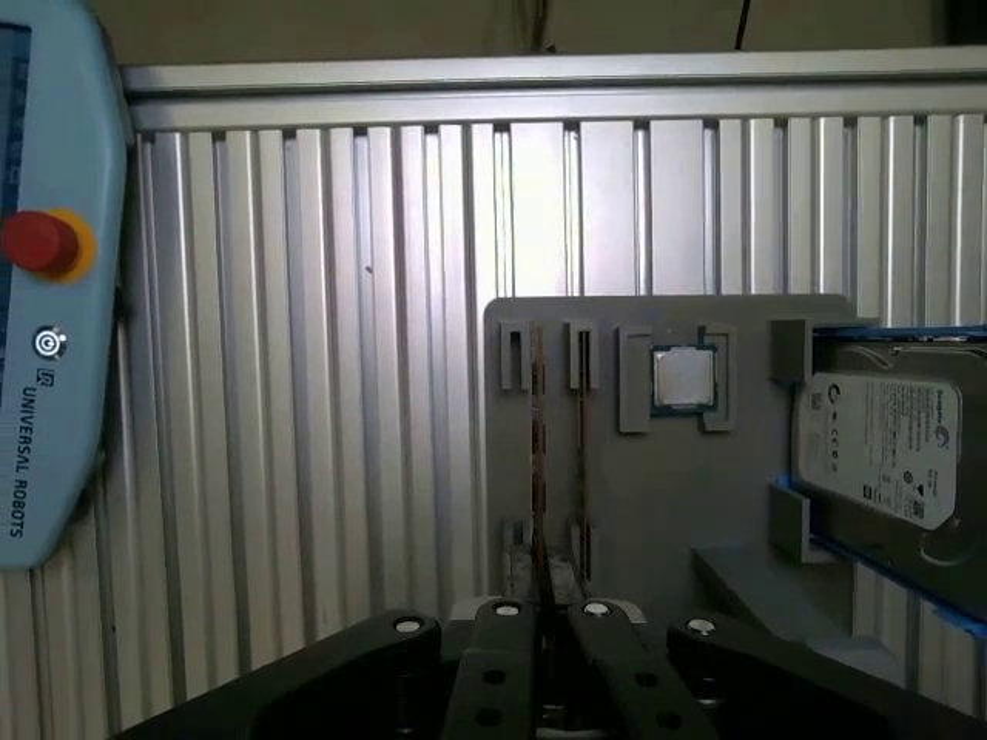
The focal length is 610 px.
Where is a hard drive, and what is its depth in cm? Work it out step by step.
Position in the image: (889, 430)
Edge pixels: (889, 332), (889, 574)
Size in pixels = 574 − 332 = 242 px
Real size ≈ 10.4 cm
Distance from the camera = focal length × real size / size in pixels = 610 × 10.4 / 242 = 26.2 cm
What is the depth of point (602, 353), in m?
0.335
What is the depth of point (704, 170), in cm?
34.0
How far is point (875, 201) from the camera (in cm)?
34.0
